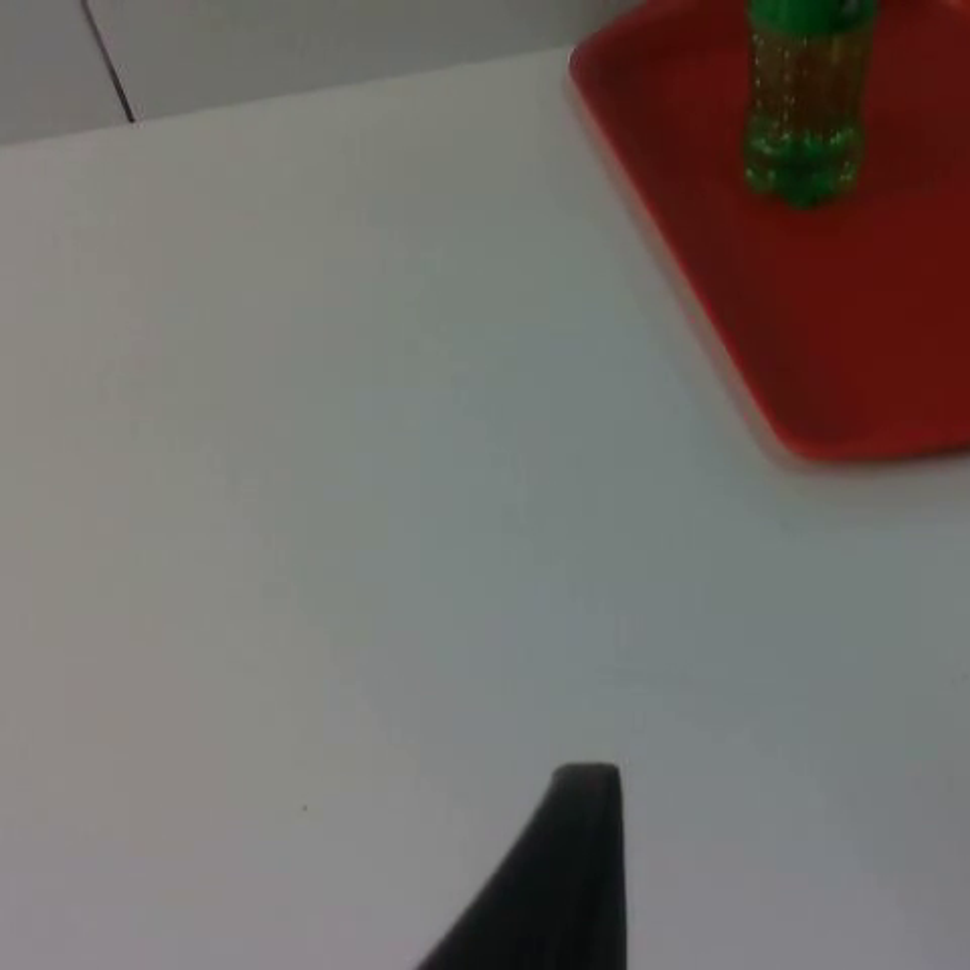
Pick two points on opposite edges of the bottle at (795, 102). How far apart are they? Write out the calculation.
Real size ≈ 5.2 cm
Edge pixels: (749, 101), (858, 104)
Size in the image = √((858 - 749)² + (104 - 101)²) = 109 px
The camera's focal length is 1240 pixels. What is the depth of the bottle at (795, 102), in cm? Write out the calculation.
Depth = focal length · real size / size in the image = 1240 · 5.2 / 109 = 59.2 cm
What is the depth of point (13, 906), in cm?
40.5
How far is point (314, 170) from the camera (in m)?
0.661
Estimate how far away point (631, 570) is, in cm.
48.7
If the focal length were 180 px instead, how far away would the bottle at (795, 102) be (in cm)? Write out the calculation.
Depth = focal length · real size / size in the image = 180 · 5.2 / 109 = 8.6 cm
